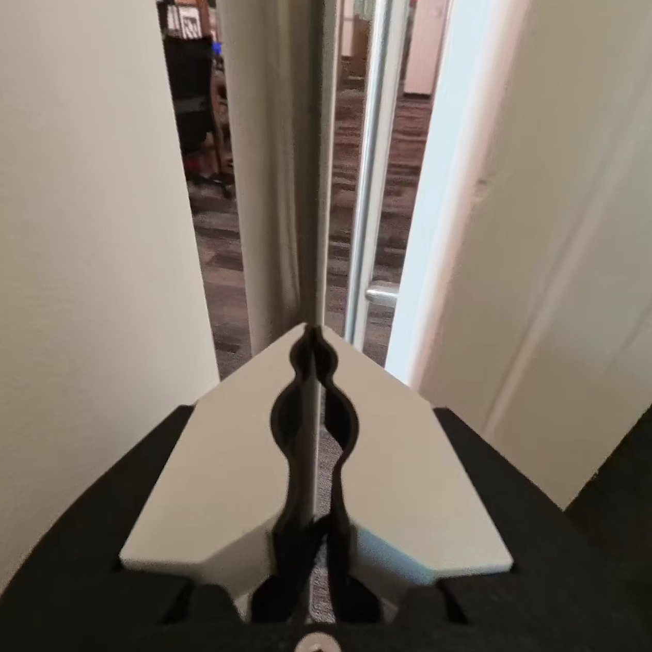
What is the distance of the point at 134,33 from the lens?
11.9 centimetres

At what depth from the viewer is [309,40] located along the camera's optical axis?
102 mm

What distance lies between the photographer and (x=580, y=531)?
6.7cm

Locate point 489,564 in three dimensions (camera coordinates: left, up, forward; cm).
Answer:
(-2.5, -3.7, 6.1)

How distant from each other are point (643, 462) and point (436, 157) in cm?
22.4

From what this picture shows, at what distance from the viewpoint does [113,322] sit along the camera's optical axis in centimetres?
11.9

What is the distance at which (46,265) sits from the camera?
0.093 m

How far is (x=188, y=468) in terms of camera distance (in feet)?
0.252

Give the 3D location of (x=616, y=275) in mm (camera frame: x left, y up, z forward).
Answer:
(-125, 20, 186)

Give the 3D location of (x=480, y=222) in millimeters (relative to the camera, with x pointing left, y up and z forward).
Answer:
(-72, 45, 202)

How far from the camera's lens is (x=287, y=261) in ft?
0.418

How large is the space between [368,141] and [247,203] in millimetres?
1721

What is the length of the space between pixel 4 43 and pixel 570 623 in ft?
0.432

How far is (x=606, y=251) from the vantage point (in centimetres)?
18.3

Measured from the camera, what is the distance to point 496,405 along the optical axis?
243 millimetres
